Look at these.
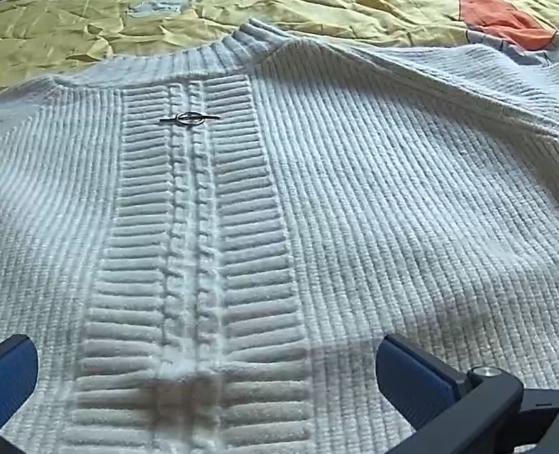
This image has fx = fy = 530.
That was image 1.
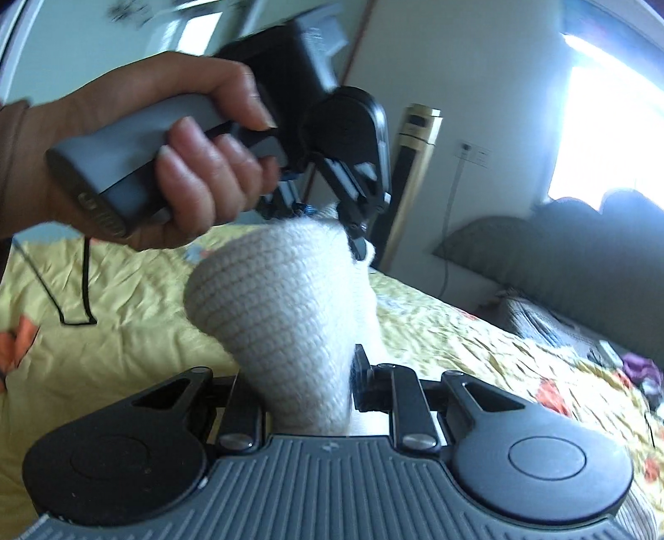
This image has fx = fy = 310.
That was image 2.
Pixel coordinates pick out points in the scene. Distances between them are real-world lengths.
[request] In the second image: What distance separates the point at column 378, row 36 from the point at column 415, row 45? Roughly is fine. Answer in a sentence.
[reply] My estimate is 222 mm.
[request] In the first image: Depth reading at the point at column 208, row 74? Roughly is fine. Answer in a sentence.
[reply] I'd estimate 371 mm.
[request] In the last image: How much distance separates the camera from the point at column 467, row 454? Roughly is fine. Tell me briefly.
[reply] Somewhere near 50 mm.
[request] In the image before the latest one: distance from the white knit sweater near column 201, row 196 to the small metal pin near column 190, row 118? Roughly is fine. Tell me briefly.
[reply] About 80 mm apart.
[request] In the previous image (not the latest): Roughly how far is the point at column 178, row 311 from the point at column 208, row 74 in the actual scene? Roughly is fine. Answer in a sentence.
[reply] It comes to 217 mm.
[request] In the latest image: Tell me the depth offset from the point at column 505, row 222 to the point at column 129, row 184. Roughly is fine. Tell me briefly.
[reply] About -1206 mm.
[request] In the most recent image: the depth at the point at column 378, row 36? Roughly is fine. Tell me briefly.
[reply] Approximately 1380 mm.
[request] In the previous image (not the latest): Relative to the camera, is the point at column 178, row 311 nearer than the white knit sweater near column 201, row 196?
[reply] yep
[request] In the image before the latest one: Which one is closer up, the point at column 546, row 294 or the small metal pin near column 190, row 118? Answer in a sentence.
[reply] That's the point at column 546, row 294.
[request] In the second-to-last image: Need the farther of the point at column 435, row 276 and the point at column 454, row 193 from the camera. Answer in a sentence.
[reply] It's the point at column 454, row 193.
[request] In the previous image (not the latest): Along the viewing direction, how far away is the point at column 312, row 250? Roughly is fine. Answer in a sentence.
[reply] I'd estimate 237 mm.
